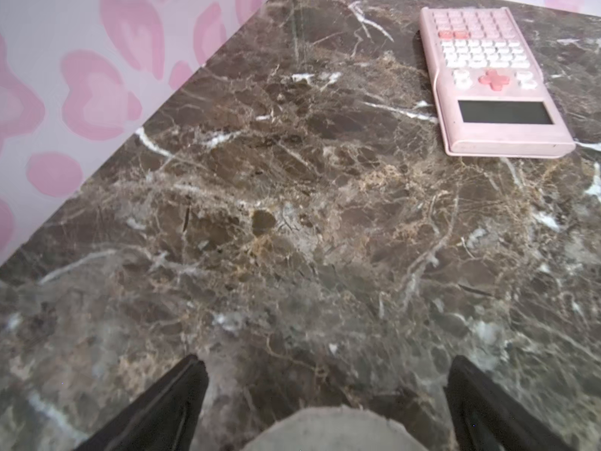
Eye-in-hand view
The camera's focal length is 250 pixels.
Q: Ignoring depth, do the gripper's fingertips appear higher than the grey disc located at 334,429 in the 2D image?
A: Yes
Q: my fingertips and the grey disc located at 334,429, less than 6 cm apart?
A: Yes
